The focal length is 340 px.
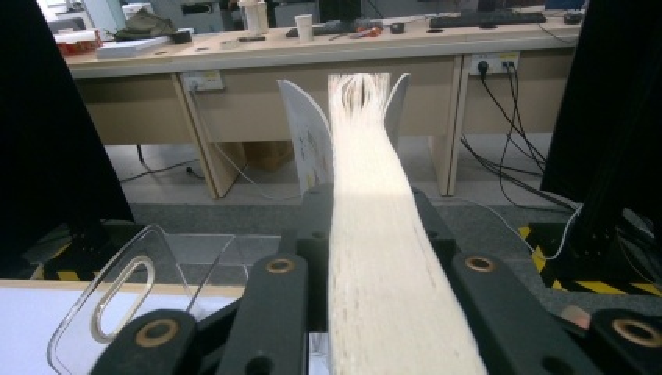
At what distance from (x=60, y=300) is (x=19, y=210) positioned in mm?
1296

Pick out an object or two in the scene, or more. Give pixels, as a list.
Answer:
- acrylic holder [125, 288]

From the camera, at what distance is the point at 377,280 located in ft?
0.227

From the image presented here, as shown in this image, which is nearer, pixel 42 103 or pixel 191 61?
pixel 42 103

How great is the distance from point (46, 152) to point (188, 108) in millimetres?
552

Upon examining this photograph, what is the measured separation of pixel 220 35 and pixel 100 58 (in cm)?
56.5

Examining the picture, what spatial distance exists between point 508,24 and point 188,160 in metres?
1.928

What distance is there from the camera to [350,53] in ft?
4.282

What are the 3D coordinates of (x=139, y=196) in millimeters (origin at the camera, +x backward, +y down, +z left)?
(-1939, 46, 1097)

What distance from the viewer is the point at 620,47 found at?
0.945 meters

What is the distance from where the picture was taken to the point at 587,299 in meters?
1.125

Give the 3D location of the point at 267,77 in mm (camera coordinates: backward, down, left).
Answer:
(-1419, -463, 264)

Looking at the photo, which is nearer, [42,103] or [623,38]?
[623,38]

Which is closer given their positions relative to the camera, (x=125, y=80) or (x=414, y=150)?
(x=125, y=80)

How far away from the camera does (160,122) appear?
161.7cm

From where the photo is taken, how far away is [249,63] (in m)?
1.382

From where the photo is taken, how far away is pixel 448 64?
4.325ft

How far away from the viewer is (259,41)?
1.500 m
